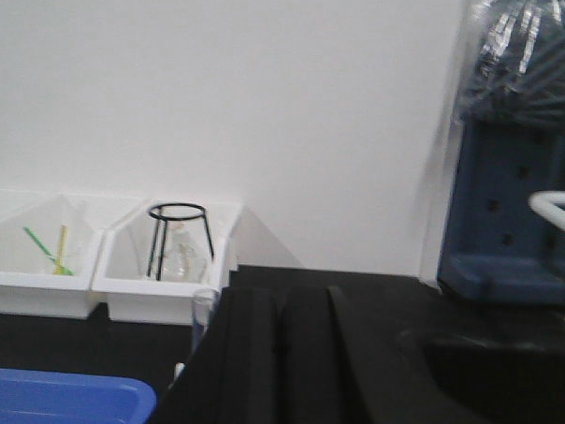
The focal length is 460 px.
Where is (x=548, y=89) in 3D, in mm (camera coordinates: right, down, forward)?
(358, -166, 628)

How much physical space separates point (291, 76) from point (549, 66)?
35.7 cm

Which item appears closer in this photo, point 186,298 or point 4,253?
point 186,298

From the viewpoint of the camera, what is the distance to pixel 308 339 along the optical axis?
9.3 cm

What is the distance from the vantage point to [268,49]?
70.7cm

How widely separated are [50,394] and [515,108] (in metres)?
0.64

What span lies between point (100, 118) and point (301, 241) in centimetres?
38.7

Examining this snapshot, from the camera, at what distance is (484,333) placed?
0.63m

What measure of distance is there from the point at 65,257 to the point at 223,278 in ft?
1.02

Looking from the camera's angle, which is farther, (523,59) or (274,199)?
(274,199)

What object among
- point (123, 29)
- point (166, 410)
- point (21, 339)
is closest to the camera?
point (166, 410)

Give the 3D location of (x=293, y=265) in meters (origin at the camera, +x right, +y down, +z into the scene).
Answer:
(0.018, 0.092, 0.803)

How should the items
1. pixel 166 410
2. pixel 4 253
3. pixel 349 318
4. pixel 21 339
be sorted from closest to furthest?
pixel 166 410 < pixel 349 318 < pixel 21 339 < pixel 4 253

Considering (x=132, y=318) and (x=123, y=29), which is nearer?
(x=132, y=318)

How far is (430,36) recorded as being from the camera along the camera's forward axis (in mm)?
698

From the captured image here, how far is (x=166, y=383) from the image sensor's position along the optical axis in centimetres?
49.2

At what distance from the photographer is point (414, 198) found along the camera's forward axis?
2.509 ft

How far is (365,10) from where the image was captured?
2.263 feet

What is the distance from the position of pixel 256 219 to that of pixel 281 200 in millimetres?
53

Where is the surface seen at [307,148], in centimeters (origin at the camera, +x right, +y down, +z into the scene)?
(4.0, -10.3, 74.6)

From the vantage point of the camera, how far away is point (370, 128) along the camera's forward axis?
73.6 cm

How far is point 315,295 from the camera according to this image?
0.360ft

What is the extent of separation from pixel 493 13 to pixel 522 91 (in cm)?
11.9
